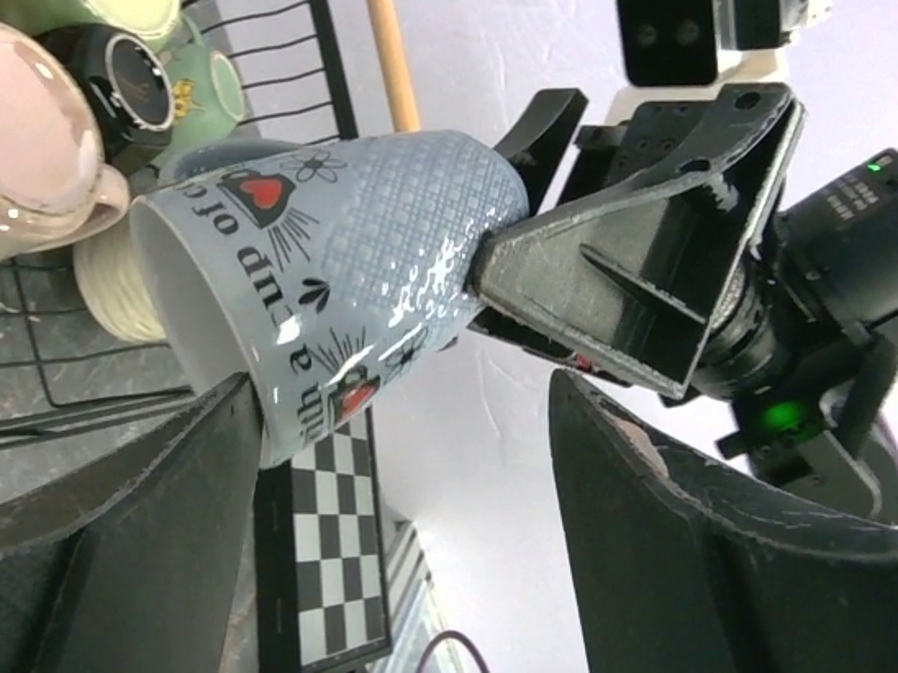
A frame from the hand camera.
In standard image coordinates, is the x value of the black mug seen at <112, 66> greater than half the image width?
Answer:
no
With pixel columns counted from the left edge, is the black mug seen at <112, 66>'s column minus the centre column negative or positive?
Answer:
negative
